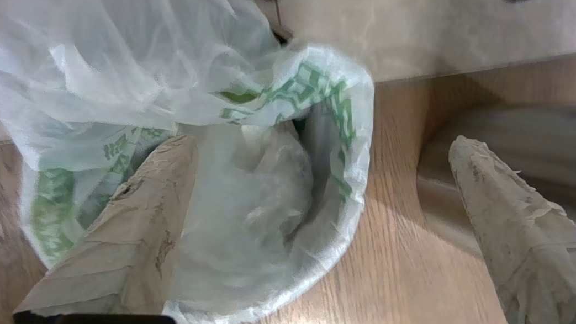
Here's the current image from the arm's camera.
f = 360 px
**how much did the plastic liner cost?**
can't tell, the photo doesn't show what it cost.

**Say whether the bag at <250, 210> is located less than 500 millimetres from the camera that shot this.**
yep

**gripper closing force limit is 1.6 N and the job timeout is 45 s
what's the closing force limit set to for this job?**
it's set to 1.6 N.

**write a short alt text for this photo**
taped gripper fingers reaching over an open container lined with a white and green plastic bag.

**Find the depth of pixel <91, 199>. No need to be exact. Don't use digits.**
two hundred twenty-eight millimetres

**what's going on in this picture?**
a gripper with two tape-wrapped fingers is over a white plastic bag with green printing that's lining an open container on a wood-look floor, with a shiny metal object off to the right.

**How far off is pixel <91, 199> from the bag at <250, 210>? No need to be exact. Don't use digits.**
one hundred one millimetres

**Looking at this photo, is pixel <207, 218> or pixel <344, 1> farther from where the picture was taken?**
pixel <344, 1>

